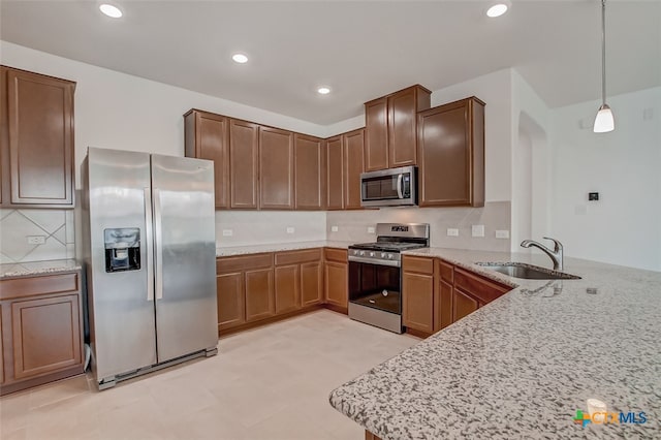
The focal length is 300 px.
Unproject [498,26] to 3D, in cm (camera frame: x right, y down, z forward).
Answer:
(131, -152, 234)

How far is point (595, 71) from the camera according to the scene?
3.08 m

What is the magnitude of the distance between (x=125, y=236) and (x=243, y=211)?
64.1 inches

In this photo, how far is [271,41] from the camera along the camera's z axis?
2.53m

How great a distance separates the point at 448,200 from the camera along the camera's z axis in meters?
3.15

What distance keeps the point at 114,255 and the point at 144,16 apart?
1818 millimetres

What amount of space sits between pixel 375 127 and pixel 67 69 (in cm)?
319

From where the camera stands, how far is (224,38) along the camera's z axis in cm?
248

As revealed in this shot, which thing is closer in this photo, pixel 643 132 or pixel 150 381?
pixel 150 381

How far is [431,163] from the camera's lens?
3.28 meters

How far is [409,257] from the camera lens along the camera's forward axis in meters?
3.23

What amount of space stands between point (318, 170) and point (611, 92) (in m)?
3.73

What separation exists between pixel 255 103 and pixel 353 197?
1804 millimetres

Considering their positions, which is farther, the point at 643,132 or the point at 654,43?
the point at 643,132

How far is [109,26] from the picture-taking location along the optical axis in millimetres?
2312

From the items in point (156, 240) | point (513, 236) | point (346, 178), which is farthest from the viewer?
point (346, 178)

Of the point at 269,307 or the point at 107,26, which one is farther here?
the point at 269,307

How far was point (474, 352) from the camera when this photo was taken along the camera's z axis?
2.68 feet

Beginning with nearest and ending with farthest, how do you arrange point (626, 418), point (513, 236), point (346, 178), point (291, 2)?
point (626, 418)
point (291, 2)
point (513, 236)
point (346, 178)

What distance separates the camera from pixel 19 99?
2.33m

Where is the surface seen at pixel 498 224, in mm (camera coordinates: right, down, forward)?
(1739, 48, 3102)

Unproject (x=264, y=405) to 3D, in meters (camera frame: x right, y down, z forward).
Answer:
(-0.46, 1.29, 2.08)

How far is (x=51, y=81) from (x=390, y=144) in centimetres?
326
